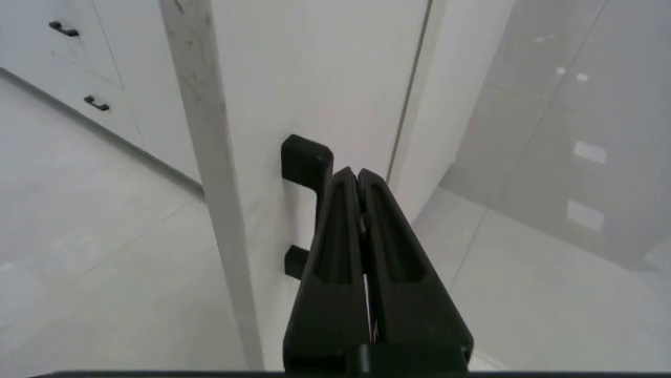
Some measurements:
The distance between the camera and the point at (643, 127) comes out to 78.3 centimetres.
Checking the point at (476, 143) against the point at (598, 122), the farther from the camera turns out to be the point at (476, 143).
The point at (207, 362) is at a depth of 72.0 centimetres.
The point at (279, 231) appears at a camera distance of 17.4 centimetres.
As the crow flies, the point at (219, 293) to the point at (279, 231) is 74.4 centimetres.
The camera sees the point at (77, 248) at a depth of 90.9 centimetres.
